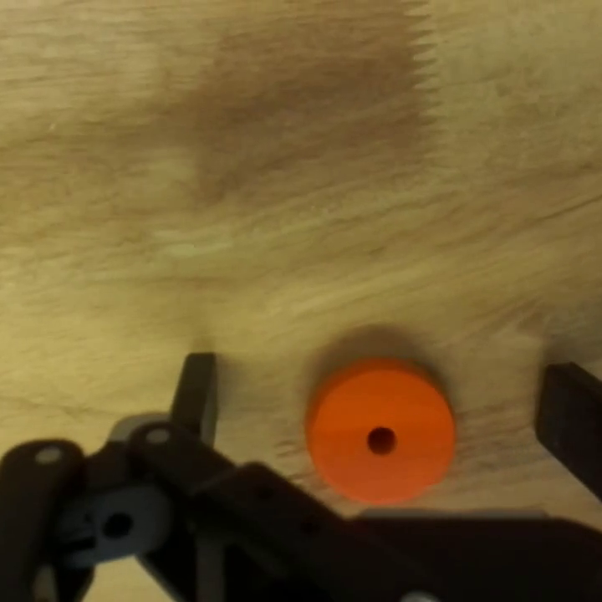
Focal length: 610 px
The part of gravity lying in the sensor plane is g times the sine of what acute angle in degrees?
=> 11
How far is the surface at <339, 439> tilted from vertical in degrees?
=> 88
